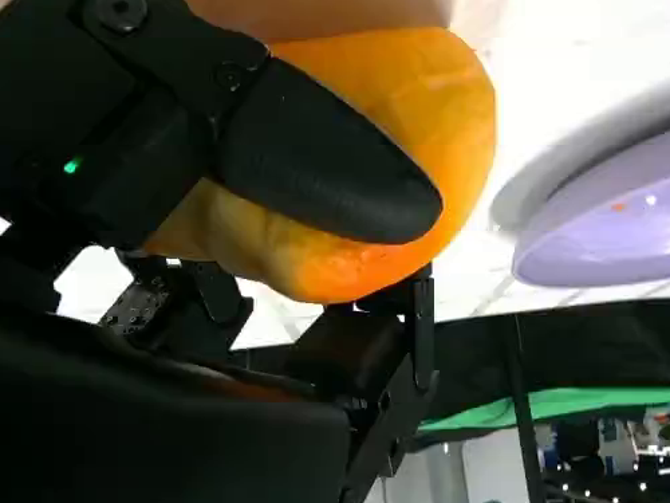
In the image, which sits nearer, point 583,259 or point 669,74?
point 669,74

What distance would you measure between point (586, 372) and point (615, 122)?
2.496 feet

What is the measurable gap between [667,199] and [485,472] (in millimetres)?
1823

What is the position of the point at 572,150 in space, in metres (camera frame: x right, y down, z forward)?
(0.093, -0.039, 0.203)

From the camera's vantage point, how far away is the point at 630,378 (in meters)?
0.821

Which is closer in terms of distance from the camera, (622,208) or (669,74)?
(669,74)

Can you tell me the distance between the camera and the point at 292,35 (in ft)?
0.432

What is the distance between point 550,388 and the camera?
0.836 meters

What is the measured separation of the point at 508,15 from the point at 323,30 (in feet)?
0.151

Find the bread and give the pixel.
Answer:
[448, 106]

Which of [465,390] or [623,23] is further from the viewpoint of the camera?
[465,390]

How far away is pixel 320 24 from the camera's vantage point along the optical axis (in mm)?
129

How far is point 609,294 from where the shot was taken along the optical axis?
501 millimetres

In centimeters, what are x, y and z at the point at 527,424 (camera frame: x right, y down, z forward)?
(30.5, 27.5, 80.7)

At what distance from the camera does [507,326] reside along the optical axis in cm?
87.0

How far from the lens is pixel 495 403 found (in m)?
0.854

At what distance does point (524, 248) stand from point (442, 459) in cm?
169.2

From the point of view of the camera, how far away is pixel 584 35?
5.54 inches
